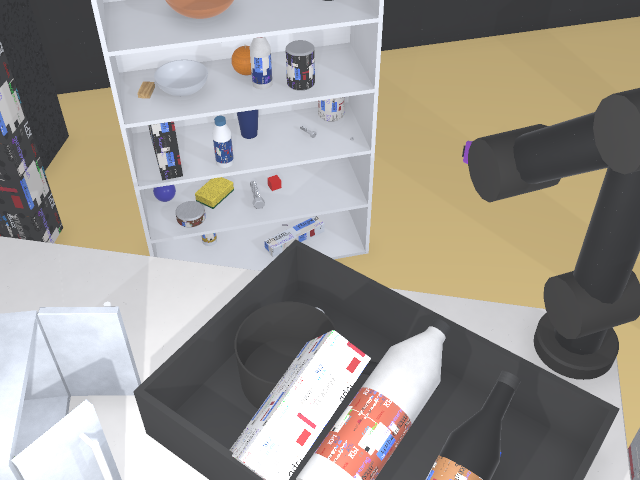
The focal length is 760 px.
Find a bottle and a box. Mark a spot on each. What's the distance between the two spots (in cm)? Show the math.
Bottle: pixel (381, 410), depth ≈ 103.8 cm
Box: pixel (299, 406), depth ≈ 98.5 cm
Gap in the image plane ≈ 11.2 cm
Depth gap = 103.8 − 98.5 = 5.3 cm
Total distance = √(gap in the image plane² + depth gap²) = √(11.2² + 5.3²) = 12.4 cm
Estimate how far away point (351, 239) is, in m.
2.46
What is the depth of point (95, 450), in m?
1.00
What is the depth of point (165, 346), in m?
1.34
